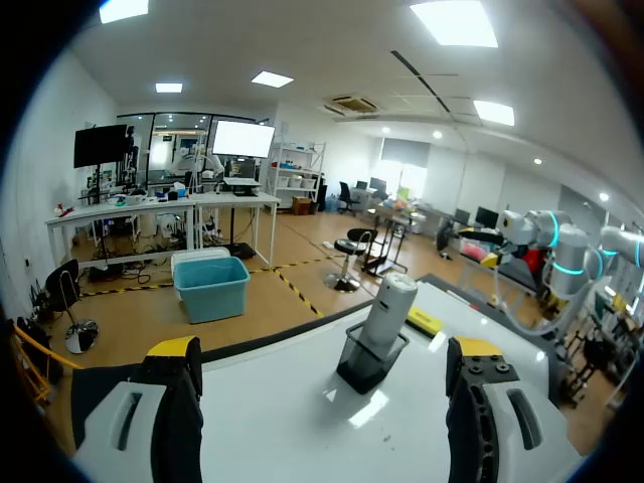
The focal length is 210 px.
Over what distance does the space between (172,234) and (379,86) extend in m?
3.764

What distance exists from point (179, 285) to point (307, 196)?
4278 millimetres

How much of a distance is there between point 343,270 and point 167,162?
16.766 feet

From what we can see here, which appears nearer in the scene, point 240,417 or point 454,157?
point 240,417

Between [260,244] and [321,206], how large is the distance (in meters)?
2.907

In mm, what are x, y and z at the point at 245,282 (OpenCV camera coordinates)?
(-542, 221, 1328)

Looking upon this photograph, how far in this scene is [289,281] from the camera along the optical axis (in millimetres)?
2067

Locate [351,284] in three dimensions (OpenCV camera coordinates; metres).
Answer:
(0.257, 0.368, 2.183)

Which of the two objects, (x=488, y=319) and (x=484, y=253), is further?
(x=484, y=253)

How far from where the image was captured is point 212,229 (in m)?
2.670

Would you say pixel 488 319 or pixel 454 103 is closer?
pixel 488 319

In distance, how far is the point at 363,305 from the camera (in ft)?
1.798

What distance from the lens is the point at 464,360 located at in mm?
66

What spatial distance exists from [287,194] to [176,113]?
148.95 inches

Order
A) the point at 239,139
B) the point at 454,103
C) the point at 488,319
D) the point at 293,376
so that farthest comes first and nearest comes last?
1. the point at 454,103
2. the point at 239,139
3. the point at 488,319
4. the point at 293,376

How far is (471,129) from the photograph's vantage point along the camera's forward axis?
2708mm

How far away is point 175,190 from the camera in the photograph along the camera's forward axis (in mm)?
1411

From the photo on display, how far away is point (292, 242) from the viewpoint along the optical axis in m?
3.059

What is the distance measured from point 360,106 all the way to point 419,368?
4522 mm

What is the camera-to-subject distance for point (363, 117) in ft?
13.899

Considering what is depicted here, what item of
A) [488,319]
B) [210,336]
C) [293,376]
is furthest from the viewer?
[210,336]

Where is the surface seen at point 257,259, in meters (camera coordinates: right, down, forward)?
(-0.806, 0.119, 2.369)

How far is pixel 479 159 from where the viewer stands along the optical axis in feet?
12.161
